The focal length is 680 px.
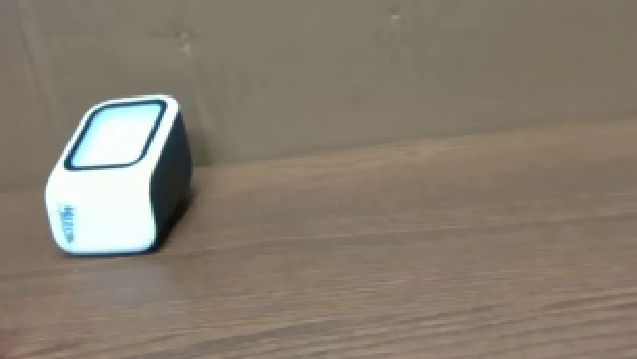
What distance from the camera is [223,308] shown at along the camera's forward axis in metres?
0.443

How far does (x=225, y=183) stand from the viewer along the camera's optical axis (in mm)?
616

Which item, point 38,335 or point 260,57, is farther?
point 260,57

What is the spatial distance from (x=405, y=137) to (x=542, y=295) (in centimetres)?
26.4

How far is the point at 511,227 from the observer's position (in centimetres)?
47.0

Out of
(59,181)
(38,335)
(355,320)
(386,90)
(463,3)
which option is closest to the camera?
(355,320)

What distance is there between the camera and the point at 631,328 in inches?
14.16

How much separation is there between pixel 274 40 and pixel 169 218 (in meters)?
0.184

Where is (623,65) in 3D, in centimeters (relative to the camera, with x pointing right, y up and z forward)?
(27.0, 10.1, 58.5)

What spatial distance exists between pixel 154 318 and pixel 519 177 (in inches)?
11.60

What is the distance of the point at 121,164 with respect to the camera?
0.518 m

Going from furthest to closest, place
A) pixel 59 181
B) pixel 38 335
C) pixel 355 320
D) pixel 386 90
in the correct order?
pixel 386 90 > pixel 59 181 > pixel 38 335 > pixel 355 320

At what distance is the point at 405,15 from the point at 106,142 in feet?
0.900

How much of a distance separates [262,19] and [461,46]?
0.178 meters

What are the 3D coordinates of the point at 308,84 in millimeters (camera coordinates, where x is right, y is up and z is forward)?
(-9, 88, 620)

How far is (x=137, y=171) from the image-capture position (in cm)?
51.0

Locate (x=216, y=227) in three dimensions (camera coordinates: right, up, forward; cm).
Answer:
(-8.1, -3.8, 54.4)

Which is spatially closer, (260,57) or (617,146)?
(617,146)

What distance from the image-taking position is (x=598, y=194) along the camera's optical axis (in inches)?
19.18

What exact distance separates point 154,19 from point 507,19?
0.313 m

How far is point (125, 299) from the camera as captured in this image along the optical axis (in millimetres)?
470

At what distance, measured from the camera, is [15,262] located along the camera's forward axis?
548mm

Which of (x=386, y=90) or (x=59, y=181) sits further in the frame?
(x=386, y=90)
